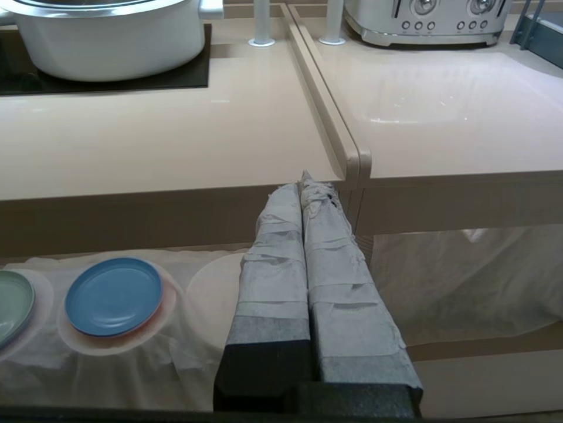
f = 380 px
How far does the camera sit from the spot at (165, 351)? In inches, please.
Estimated at 29.3 in.
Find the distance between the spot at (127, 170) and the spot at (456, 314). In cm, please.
Approximately 74.8 cm.
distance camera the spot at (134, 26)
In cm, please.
57.8 cm from the camera.
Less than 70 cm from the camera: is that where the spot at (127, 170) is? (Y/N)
Y
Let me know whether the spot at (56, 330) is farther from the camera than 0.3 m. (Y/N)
Y
